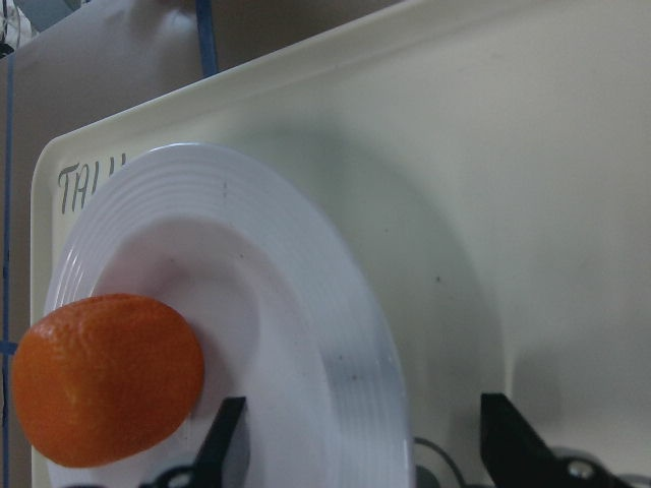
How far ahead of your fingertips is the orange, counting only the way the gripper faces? 0.9 in
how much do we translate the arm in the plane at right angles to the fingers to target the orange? Left 3.8 in / up 0.2 in
